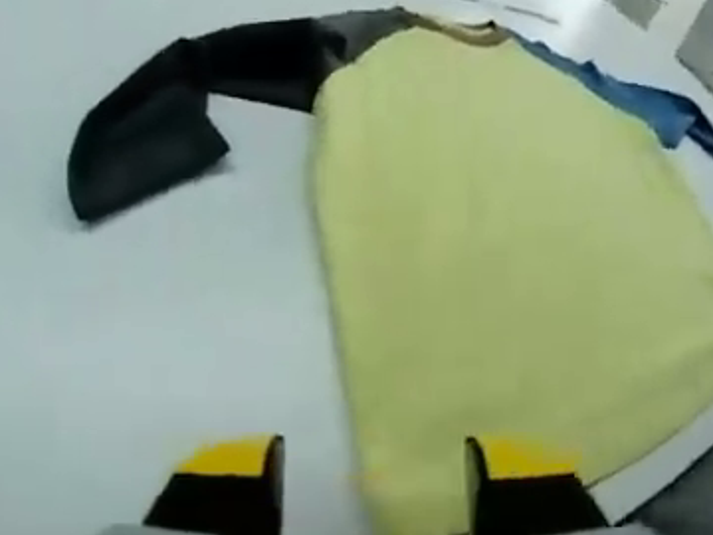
the spot at column 690, row 347 or the spot at column 187, row 383 nearer camera	the spot at column 187, row 383
dist the spot at column 690, row 347 to the spot at column 155, row 425	31 centimeters
farther from viewpoint the spot at column 155, row 425 vs the spot at column 708, row 397	the spot at column 708, row 397
the spot at column 286, row 280 camera depth	19 centimeters
spatial distance the spot at column 573, row 46 to the spot at column 187, row 383	60 centimeters
the spot at column 573, row 46 depth (from camera)	47 centimeters
